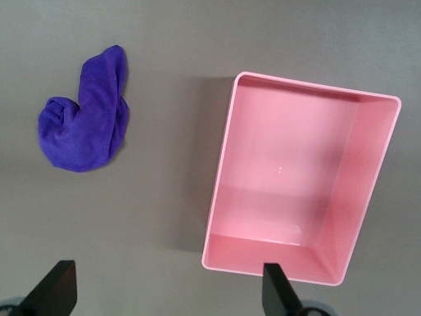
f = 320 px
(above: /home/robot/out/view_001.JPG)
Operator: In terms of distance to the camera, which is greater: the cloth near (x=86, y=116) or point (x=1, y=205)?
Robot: Point (x=1, y=205).
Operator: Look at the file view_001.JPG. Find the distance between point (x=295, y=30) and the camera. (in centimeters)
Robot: About 52.3 cm.
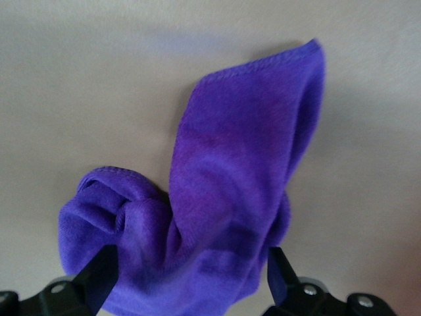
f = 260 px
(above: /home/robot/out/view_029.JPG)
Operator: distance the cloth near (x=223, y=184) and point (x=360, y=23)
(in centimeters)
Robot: About 11.1 cm.
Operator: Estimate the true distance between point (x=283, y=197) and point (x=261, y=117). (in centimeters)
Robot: About 6.1 cm.
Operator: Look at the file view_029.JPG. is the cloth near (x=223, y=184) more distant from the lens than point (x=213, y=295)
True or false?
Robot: False.
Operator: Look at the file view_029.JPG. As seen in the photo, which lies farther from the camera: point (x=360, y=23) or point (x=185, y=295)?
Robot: Point (x=185, y=295).
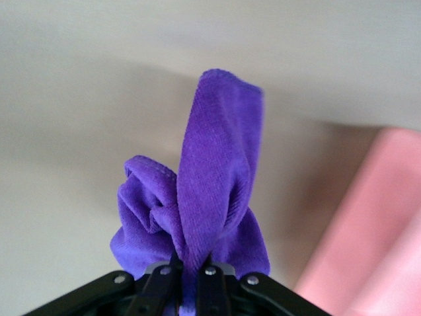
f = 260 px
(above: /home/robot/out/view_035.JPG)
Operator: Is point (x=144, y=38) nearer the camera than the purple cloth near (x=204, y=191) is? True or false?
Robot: False.
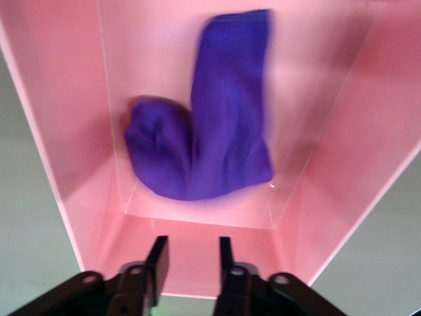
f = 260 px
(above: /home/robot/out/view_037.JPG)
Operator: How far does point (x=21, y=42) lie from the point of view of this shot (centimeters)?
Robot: About 13.0 cm.
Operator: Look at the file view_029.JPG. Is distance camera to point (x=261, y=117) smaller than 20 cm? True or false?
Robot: True.
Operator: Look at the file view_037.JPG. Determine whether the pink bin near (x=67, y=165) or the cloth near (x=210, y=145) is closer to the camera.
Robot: The pink bin.
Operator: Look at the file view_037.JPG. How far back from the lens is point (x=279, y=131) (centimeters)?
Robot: About 27.3 cm.
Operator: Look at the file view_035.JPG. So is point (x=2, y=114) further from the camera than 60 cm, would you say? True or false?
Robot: False.
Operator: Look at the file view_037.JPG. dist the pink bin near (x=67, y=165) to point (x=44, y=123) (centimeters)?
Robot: About 4.4 cm.
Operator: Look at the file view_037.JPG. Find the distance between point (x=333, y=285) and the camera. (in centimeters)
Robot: About 48.1 cm.
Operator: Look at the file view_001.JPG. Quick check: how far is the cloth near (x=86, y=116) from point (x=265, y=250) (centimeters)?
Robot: About 40.1 cm.
